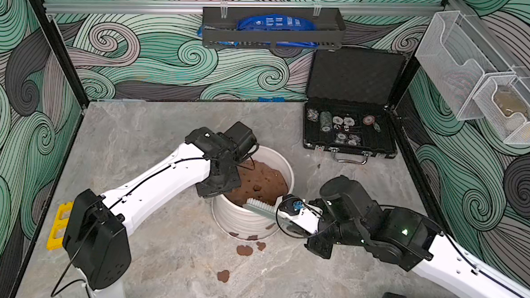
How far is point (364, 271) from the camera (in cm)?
84.0
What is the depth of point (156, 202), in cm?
49.6
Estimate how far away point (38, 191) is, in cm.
98.5
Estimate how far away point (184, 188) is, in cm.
55.3
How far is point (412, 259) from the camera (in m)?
0.475
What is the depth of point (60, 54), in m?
1.072
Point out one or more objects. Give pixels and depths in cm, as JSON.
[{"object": "blue item in tray", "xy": [260, 22], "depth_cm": 94.6}, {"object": "open black tool case", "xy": [347, 114], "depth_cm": 119.1}]
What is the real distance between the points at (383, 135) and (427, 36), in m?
0.344
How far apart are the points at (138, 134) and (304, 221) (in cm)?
71.0
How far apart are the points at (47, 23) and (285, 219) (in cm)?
90.2
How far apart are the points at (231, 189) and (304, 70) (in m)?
0.624
